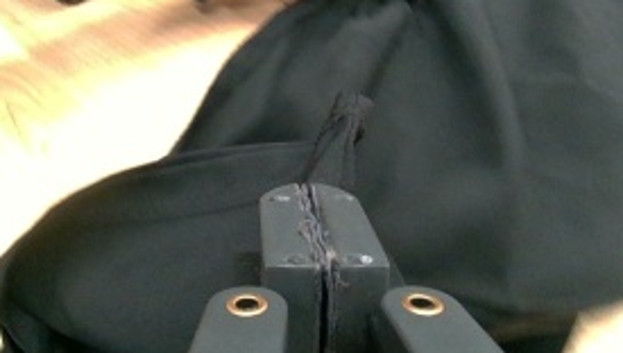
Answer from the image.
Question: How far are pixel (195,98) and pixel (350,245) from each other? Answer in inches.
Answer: 8.4 inches

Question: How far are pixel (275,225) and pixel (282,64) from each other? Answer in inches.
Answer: 7.8 inches

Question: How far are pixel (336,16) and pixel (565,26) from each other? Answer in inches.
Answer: 5.1 inches

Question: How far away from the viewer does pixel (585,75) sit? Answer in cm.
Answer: 26.6 centimeters

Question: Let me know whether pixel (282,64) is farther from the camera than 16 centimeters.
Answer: yes

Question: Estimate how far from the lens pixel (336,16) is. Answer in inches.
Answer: 12.1 inches

